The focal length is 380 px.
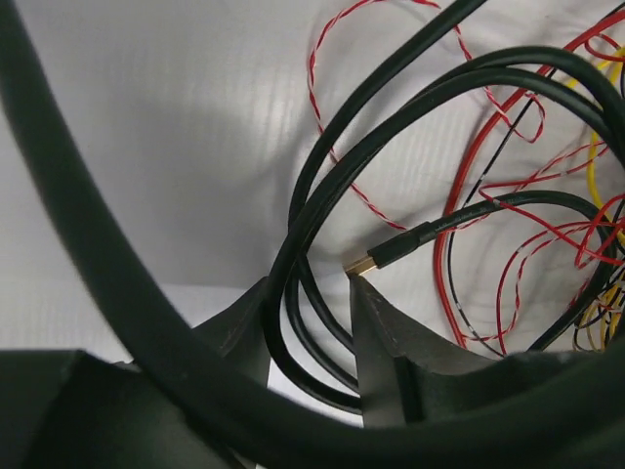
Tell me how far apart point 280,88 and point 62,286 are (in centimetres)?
10.0

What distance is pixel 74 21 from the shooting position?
0.11 metres

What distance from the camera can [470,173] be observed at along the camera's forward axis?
0.16 metres

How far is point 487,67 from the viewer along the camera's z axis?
0.12 meters

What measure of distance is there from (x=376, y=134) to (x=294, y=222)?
0.04 m

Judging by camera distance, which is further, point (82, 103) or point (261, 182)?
point (261, 182)

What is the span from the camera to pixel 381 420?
0.07 metres

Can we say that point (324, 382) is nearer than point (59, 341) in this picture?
No

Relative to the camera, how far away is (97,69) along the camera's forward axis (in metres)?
0.11

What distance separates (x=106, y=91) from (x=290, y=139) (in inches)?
2.28

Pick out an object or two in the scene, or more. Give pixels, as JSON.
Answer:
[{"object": "thicker black cable", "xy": [292, 321]}]

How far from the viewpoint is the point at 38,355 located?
0.04 meters

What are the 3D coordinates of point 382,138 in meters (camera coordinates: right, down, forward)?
(0.025, -0.034, 0.121)

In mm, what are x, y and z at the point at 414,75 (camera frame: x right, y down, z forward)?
(41, -62, 138)

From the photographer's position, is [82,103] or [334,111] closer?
[82,103]

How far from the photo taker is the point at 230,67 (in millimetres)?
121

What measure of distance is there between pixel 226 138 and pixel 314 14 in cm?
4.9

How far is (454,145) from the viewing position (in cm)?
15.3
